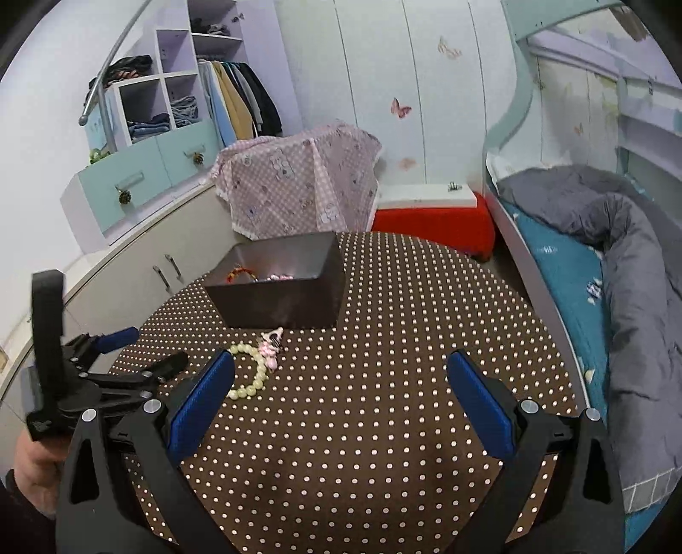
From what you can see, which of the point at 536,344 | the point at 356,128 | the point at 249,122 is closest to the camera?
the point at 536,344

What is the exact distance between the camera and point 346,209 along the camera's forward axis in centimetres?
110.8

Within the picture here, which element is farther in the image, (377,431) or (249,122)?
(249,122)

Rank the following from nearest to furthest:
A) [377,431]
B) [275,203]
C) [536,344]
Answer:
1. [377,431]
2. [536,344]
3. [275,203]

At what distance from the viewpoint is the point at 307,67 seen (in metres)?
1.221

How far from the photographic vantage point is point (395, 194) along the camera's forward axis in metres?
1.439

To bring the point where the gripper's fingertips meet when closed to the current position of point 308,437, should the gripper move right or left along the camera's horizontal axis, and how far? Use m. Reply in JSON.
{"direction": "left", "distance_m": 0.026}

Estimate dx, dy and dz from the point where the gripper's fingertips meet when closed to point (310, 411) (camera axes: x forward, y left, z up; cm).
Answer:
(7.1, 2.6, -7.5)

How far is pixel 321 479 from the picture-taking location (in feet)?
0.493

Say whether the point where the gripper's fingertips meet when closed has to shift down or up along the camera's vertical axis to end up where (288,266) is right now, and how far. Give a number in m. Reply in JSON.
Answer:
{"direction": "up", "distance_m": 0.052}

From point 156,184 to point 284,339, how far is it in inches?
36.67

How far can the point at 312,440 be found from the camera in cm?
17.7

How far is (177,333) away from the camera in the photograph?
312 millimetres

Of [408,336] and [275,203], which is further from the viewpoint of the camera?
[275,203]

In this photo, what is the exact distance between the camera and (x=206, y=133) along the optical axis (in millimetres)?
988

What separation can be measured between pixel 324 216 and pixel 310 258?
0.650 metres

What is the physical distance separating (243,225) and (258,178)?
0.236 m

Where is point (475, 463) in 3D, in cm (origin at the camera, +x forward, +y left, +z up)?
(13.4, -9.6, -13.1)

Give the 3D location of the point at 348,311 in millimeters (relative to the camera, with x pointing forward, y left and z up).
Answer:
(293, -9, -37)

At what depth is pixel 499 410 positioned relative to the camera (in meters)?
0.063

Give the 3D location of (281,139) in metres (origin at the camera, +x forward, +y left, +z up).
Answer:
(1.136, 0.285, 0.675)

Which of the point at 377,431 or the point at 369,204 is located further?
the point at 369,204

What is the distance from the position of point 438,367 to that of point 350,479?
0.393ft

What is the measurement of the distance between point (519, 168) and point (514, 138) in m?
0.207

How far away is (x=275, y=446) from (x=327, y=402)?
0.194 ft

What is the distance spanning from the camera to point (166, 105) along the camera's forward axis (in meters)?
0.749

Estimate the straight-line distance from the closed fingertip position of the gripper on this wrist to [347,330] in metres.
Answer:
0.141
